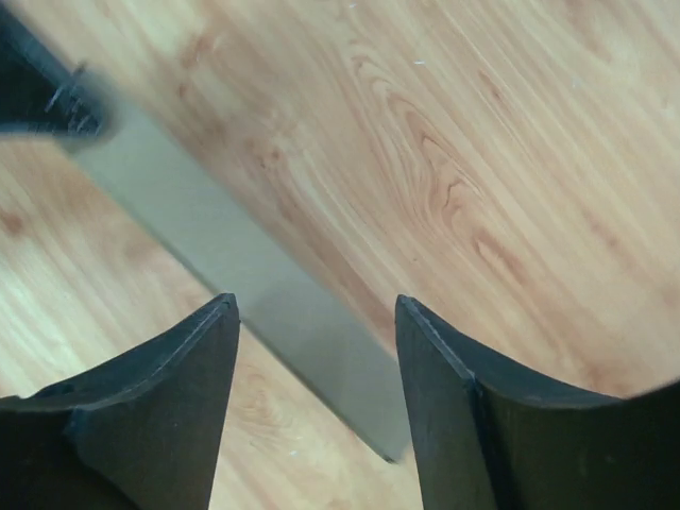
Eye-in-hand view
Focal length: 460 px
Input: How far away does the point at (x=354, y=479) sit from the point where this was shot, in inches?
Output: Looks like 12.3 in.
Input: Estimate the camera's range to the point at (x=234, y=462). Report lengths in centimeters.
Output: 29.9 cm from the camera.
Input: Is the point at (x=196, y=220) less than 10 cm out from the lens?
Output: no
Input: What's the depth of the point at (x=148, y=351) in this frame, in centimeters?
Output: The camera is 9.5 cm from the point at (x=148, y=351).
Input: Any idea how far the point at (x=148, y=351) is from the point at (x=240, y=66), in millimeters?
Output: Roughly 271 mm in a straight line.
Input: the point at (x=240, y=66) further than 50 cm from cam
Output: no
